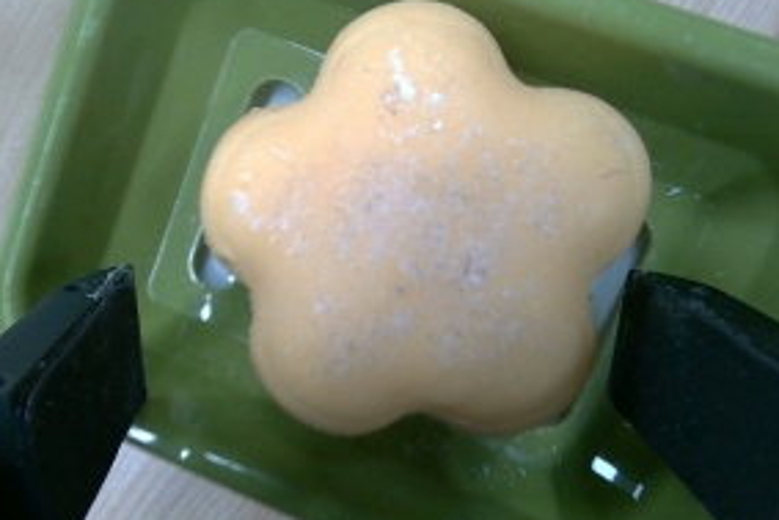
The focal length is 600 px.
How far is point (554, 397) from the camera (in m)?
0.08
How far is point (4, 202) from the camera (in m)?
0.14
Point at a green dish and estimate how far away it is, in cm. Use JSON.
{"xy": [769, 125], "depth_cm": 8.9}
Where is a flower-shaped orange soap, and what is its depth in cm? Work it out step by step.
Pixel: (428, 199)
Endpoints: (239, 123), (592, 351)
Size in pixels = sqrt((592 - 239)^2 + (351 - 123)^2) = 420 px
Real size ≈ 5.5 cm
Distance = focal length * real size / size in pixels = 600 * 5.5 / 420 = 7.9 cm
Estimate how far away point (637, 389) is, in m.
0.09
